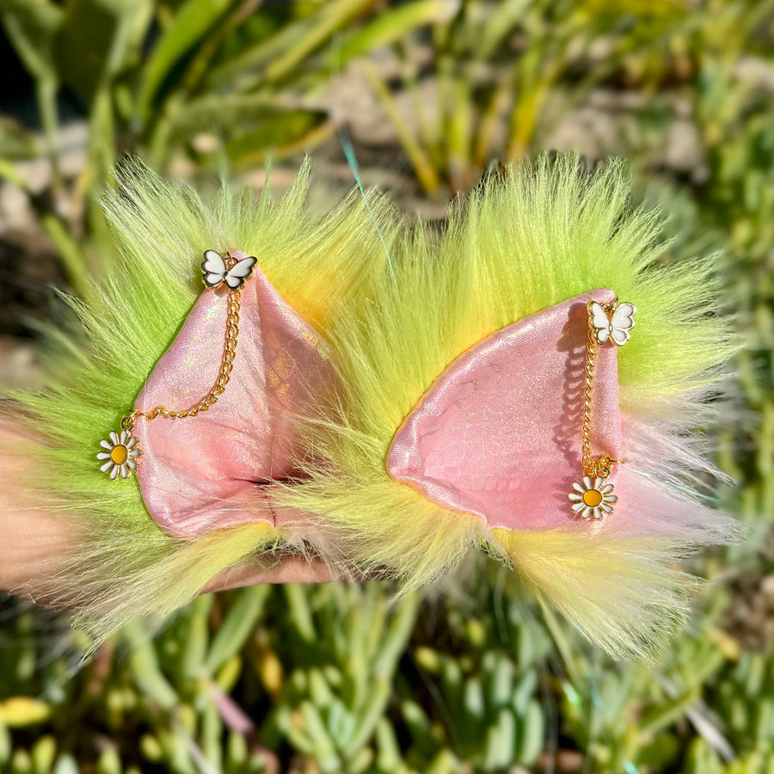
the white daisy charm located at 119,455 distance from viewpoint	12.3 inches.
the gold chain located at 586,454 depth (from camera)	12.2 inches.
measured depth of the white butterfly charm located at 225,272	12.3 inches.
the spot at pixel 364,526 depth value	12.3 inches.
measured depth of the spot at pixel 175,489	12.6 inches.
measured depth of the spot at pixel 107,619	12.6 inches.
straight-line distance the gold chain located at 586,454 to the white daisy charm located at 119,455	5.5 inches.
